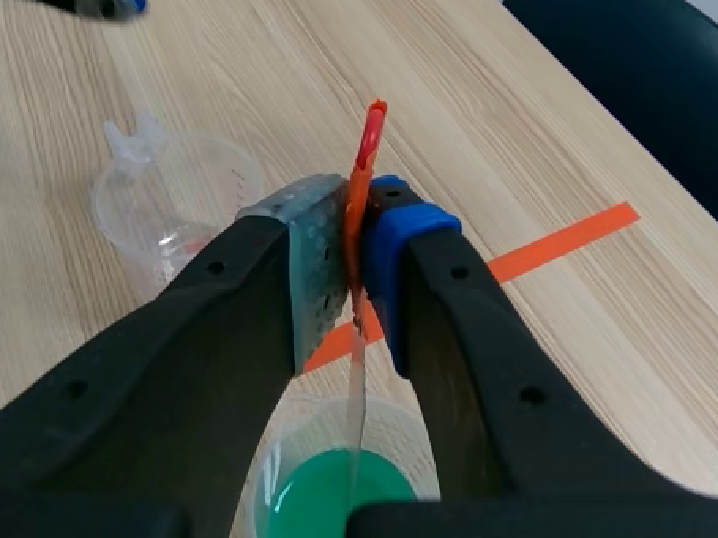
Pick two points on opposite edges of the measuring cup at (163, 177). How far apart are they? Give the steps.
True size ≈ 8.3 cm
Edges: (103, 232), (210, 136)
Size in pixels = √((210 - 103)² + (232 - 136)²) = 144 px
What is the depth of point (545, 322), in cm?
43.0
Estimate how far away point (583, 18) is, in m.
0.632
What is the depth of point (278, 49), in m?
0.571
